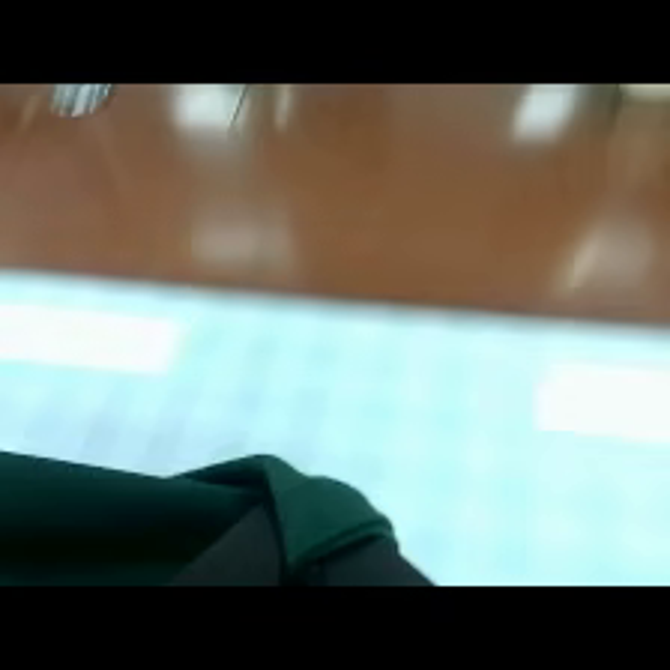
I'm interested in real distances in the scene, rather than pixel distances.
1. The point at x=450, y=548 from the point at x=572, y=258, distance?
42.8 centimetres
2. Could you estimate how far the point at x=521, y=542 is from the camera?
67.4 centimetres
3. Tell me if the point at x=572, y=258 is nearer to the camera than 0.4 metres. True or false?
false
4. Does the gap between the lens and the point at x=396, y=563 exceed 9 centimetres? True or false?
true
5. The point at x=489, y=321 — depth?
84.3 centimetres
